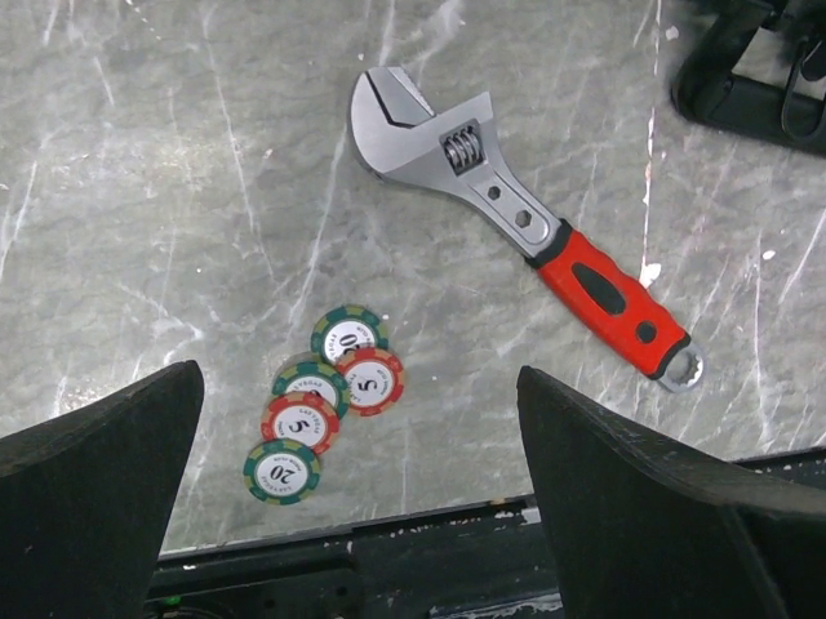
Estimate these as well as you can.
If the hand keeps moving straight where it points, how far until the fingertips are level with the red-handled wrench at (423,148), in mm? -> Approx. 142 mm
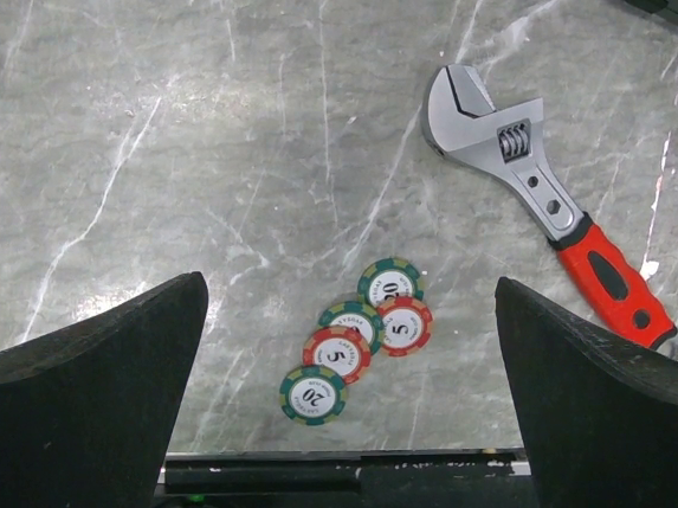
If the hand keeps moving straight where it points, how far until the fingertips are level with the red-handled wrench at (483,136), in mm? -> Approx. 137 mm
